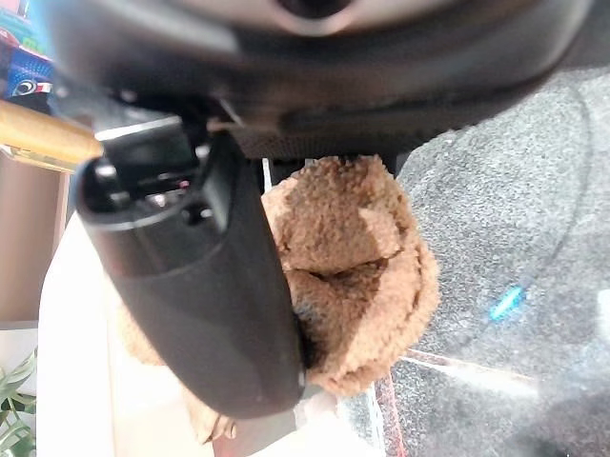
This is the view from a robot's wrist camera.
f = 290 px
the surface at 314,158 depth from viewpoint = 3.5 inches.
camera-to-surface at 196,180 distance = 2.1 inches.
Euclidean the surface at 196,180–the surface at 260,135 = 1.0 inches.
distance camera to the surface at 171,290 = 2.2 inches.
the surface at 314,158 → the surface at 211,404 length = 3.0 inches.
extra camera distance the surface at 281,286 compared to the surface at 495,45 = 1.3 inches.
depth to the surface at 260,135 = 2.8 inches.
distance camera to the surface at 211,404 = 3.1 inches.
